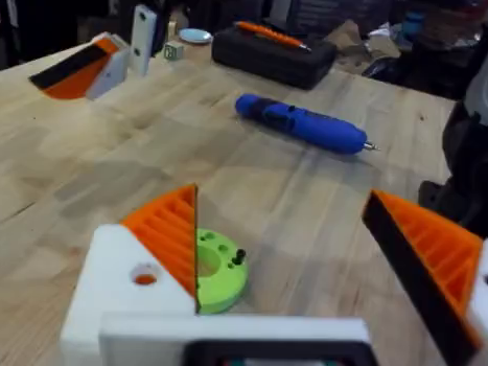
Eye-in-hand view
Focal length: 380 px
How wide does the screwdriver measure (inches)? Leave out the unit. 2
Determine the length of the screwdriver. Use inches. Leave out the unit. 9
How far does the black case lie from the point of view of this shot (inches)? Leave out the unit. 29
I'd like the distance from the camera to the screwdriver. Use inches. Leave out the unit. 23
